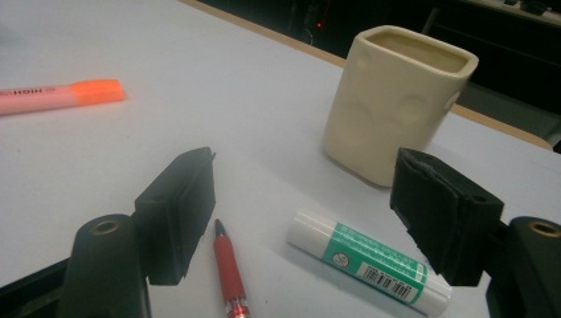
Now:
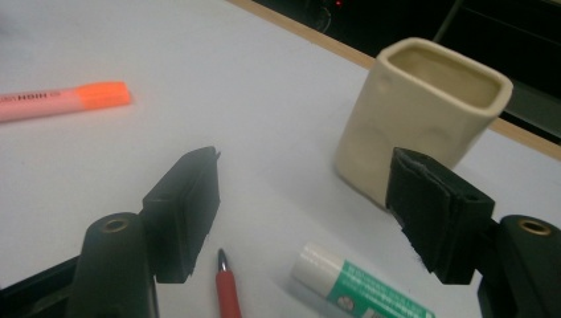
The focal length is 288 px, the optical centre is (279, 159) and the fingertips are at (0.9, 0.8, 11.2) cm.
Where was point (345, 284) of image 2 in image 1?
[339, 241]
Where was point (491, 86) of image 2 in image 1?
[459, 62]
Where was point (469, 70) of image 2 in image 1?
[438, 51]
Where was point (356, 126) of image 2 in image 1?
[341, 104]
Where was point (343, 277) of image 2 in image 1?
[336, 236]
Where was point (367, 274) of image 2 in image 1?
[359, 233]
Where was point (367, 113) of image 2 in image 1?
[350, 90]
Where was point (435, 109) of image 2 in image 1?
[411, 76]
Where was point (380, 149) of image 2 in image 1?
[364, 123]
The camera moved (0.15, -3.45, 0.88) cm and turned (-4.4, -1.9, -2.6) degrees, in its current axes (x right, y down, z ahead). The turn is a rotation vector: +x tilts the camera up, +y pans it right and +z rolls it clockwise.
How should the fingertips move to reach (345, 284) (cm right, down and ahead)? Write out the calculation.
In image 1: (339, 241)
Lens distortion: small
Corrected for the turn = (339, 241) rotated by (4.4, 1.9, 2.6) degrees = (345, 221)
Parallax in y = 221 - 284 = -63 px
Pixels from centre = 221 - 159 = 62 px
Depth = (focal length × move down - pixels from centre × move ahead) / parallax = (288 × (-3.45) - 62 × 0.88) / (-63) = (-993.6 - 54.56) / (-63) = -1048.16 / (-63) = 16.6 cm
Right of the camera = (x - centre x) × depth / focal length = (345 - 279) × 16.6 / 288 = 3.8 cm
Down from the camera = (y - centre y) × depth / focal length = (284 - 159) × 16.6 / 288 = 7.2 cm
From the fingertips = (right, down, depth) - fingertips = (3.8, 7.2, 16.6) - (0.9, 0.8, 11.2) = (2.9, 6.4, 5.4) cm
Would the fingertips close on that exact spot? no
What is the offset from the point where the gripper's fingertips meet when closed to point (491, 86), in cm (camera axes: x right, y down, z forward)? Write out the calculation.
In image 1: (459, 62)
Lens distortion: small
Corrected for the turn = (459, 62) rotated by (4.4, 1.9, 2.6) degrees = (483, 43)
Parallax in y = 43 - 86 = -43 px
Pixels from centre = 43 - 159 = -116 px
Depth = (focal length × move down - pixels from centre × move ahead) / parallax = (288 × (-3.45) - (-116) × 0.88) / (-43) = (-993.6 - (-102.08)) / (-43) = -891.52 / (-43) = 20.7 cm
Right of the camera ≈ 15.4 cm
Down from the camera ≈ -5.3 cm
From the fingertips = (right, down, depth) - fingertips = (15.4, -5.3, 20.7) - (0.9, 0.8, 11.2) = (14.5, -6.1, 9.5) cm
Would the fingertips close on that exact spot? no
